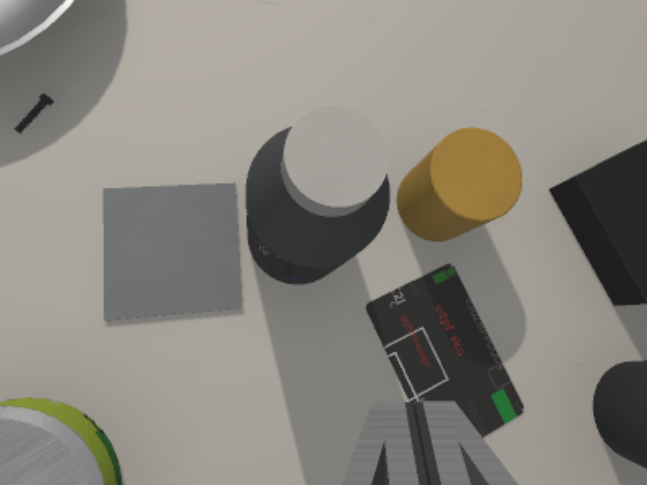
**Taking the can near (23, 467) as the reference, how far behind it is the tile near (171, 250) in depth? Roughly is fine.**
approx. 0.05 m

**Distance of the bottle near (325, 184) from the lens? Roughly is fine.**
approx. 0.15 m

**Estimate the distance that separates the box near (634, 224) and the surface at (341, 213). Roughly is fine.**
approx. 0.20 m

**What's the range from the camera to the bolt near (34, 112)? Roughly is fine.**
approx. 0.26 m

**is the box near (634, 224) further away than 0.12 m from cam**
yes

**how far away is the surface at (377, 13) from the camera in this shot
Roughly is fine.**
approx. 0.30 m

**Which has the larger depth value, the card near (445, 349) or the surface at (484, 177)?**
the card near (445, 349)

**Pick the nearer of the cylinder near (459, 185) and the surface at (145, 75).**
the cylinder near (459, 185)

